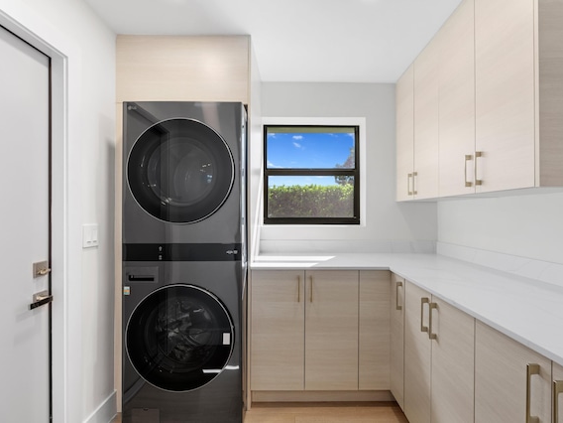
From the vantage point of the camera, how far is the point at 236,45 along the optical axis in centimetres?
231

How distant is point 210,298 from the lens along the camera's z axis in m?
2.05

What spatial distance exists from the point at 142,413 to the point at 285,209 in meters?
1.83

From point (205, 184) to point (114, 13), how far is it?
3.47 ft

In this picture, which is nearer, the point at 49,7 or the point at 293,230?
the point at 49,7

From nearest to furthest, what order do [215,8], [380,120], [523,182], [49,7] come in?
[523,182], [49,7], [215,8], [380,120]

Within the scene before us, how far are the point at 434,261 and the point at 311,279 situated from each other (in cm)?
90

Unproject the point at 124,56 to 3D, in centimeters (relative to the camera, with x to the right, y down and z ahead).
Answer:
(-95, -94, 232)

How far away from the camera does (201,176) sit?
6.66 feet

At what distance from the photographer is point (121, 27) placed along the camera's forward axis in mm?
2223

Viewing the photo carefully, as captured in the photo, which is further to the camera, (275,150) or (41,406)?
(275,150)

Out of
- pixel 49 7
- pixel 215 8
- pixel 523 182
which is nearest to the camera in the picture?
pixel 523 182

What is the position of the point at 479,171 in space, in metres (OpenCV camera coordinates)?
(0.91, -0.18, 1.71)

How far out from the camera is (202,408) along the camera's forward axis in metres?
2.06

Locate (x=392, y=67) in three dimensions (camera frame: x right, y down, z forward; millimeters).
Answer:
(805, -1049, 2720)

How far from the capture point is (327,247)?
305 cm

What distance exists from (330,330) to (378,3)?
183 centimetres

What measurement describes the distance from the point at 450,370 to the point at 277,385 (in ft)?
3.76

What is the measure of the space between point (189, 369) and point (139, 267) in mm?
615

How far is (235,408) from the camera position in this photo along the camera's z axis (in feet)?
6.76

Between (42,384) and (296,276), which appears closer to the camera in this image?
(42,384)

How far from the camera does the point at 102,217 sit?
2137mm

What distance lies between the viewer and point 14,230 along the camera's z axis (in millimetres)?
1536
